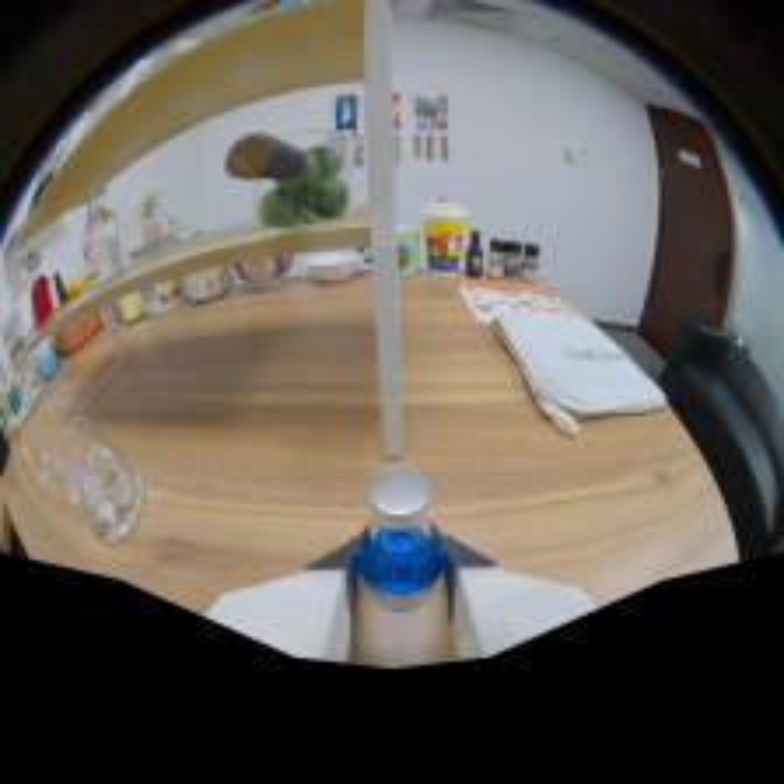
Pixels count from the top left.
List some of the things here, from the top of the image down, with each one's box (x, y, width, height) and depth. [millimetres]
clear glass: [252, 130, 105, 98], 127 mm
yellow and white cup: [424, 200, 42, 76], 492 mm
wooden shelf: [28, 210, 343, 140], 125 mm
small dark bottle: [466, 231, 17, 45], 553 mm
clear glass bottle: [486, 238, 18, 42], 546 mm
clear glass bottle: [504, 242, 18, 38], 551 mm
clear glass bottle: [522, 245, 17, 39], 552 mm
white bowl: [308, 252, 52, 32], 523 mm
white fabric pouch: [494, 312, 174, 122], 280 mm

